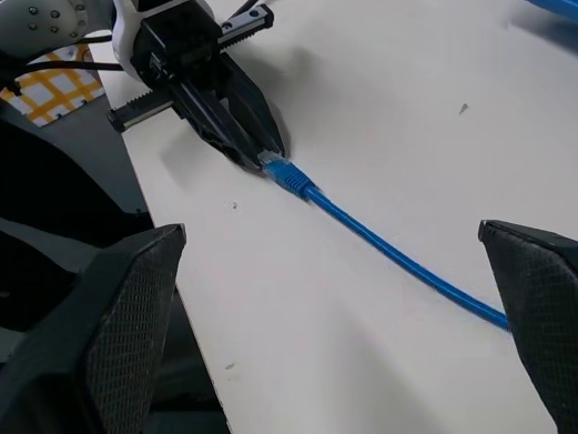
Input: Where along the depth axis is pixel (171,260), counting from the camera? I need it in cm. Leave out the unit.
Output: 9.5
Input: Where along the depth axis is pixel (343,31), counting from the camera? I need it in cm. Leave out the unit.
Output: 27.8
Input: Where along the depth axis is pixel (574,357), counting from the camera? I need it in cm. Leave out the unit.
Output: 7.0
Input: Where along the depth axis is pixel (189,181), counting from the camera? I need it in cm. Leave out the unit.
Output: 25.9
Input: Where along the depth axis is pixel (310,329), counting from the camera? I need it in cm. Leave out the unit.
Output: 18.6
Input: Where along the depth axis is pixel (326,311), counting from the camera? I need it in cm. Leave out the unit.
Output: 18.8
